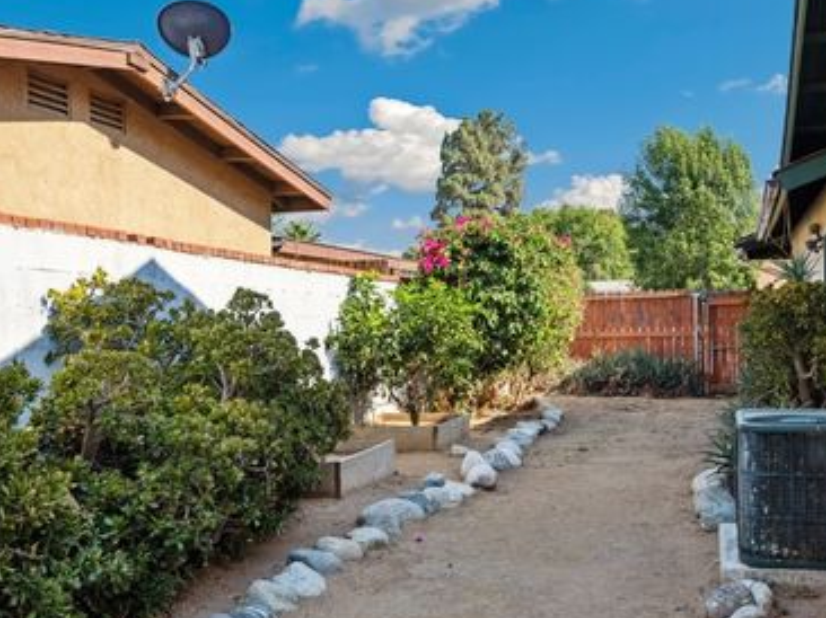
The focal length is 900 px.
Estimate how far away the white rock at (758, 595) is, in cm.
469.9
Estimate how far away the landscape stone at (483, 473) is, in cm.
836.7
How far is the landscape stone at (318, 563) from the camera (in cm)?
574.2
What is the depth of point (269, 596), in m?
5.043
